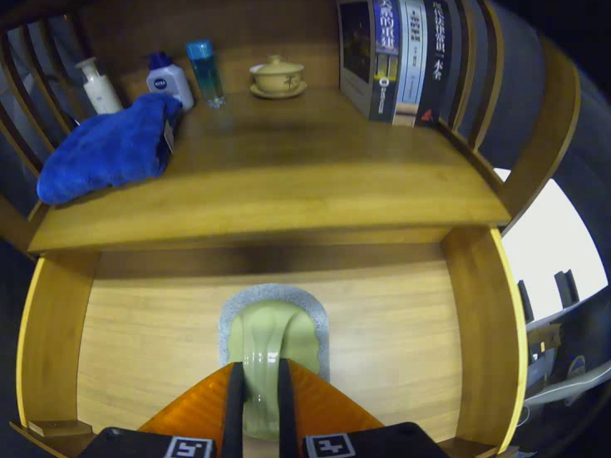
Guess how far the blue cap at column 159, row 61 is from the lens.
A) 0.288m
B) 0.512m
A
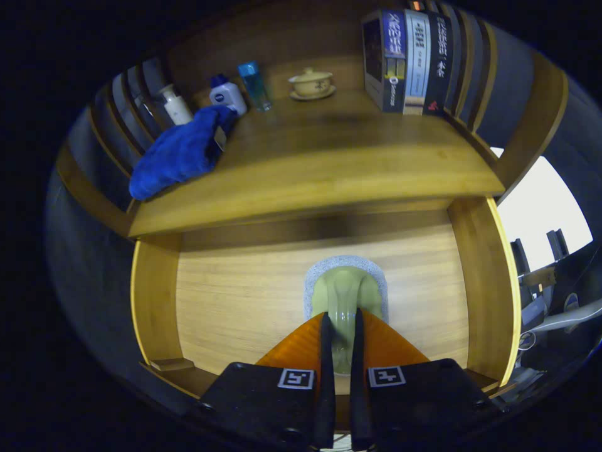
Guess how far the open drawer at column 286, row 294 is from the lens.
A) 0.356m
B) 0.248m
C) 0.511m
B
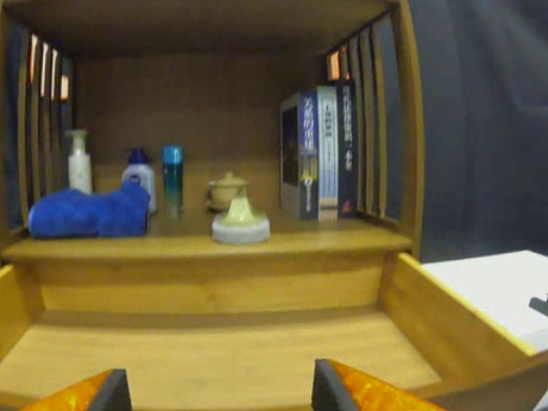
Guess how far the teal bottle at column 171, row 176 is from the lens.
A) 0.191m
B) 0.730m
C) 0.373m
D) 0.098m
B
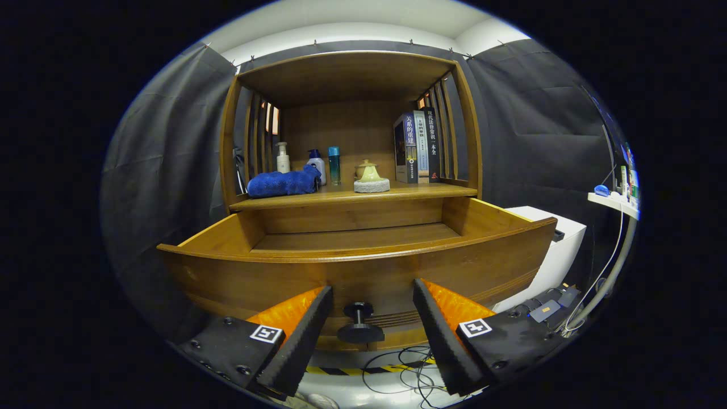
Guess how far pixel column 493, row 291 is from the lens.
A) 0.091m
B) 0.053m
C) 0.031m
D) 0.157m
D
